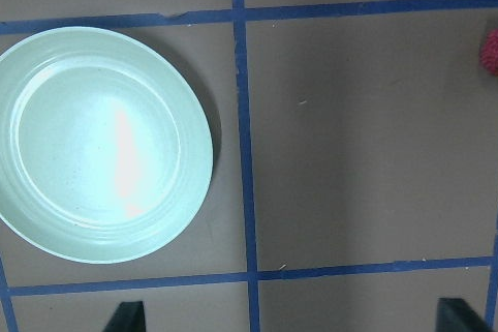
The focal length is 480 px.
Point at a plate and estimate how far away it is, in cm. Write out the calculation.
Location: (89, 133)
Opposite edges: (0, 56), (178, 234)
Span in pixels = √((178 - 0)² + (234 - 56)²) = 252 px
Physical span ≈ 19.9 cm
Depth = focal length × physical span / span in pixels = 480 × 19.9 / 252 = 37.9 cm
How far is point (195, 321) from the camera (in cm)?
48.4
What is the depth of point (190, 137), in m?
0.411
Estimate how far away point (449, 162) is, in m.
0.440
